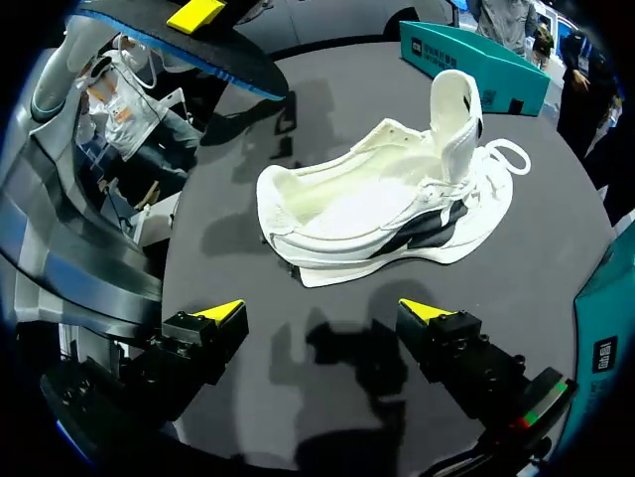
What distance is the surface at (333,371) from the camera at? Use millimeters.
The camera is 173 millimeters from the surface at (333,371).

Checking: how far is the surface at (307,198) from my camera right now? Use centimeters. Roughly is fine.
I'd say 19 centimeters.

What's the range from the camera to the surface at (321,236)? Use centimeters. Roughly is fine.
15 centimeters from the camera.

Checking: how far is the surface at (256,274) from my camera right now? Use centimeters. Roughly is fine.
Depth: 24 centimeters.

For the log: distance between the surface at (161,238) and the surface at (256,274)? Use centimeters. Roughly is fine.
Looks like 63 centimeters.

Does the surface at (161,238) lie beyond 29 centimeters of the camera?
yes

